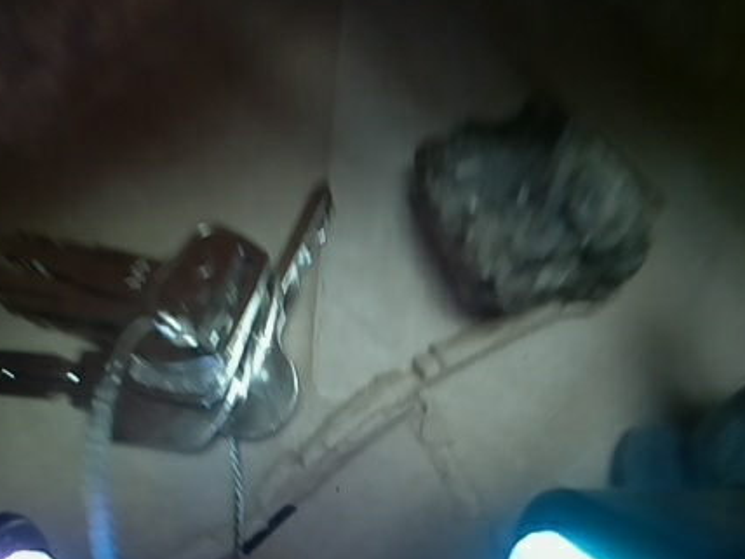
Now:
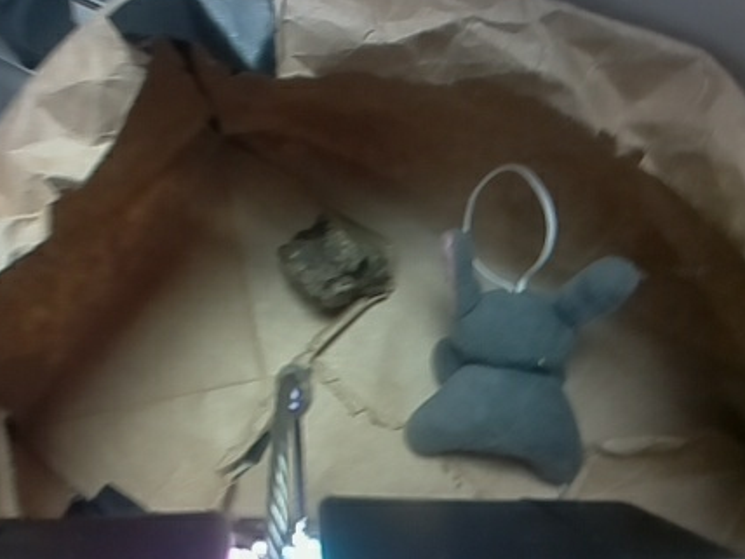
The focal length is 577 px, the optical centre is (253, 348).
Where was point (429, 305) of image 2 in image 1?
[670, 352]
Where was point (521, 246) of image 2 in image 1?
out of view
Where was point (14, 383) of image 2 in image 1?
out of view
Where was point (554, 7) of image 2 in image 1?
out of view
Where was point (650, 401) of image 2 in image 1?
out of view
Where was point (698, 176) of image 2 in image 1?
out of view
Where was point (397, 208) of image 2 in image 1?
[676, 135]
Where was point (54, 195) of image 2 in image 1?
out of view
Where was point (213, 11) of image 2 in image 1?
out of view
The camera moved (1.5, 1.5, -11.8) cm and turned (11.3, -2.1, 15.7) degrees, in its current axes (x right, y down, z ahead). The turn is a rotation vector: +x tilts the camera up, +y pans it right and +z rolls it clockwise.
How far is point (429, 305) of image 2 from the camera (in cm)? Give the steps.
In image 1: (670, 352)
Lens distortion: too large to triangulate
Depth ≈ 21.9 cm
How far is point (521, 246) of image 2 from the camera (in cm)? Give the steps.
In image 1: out of view, so can't triangulate
Depth ≈ 20.3 cm
